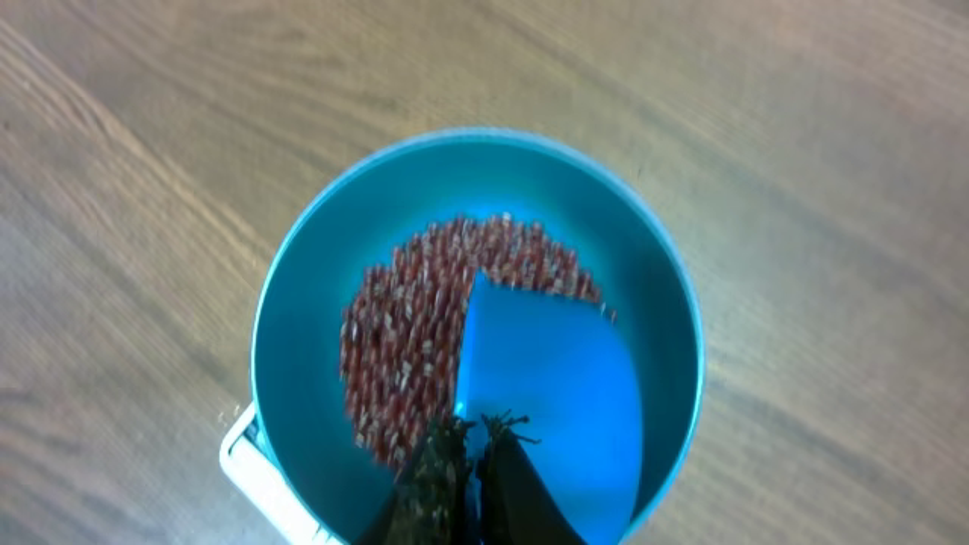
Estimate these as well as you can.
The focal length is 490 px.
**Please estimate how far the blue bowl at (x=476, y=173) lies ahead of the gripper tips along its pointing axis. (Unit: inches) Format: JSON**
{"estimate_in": 5.7}

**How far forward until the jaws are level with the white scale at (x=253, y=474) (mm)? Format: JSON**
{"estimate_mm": 124}

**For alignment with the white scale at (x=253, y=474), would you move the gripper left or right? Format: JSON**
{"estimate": "left"}

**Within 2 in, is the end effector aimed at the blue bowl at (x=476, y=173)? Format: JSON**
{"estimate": true}

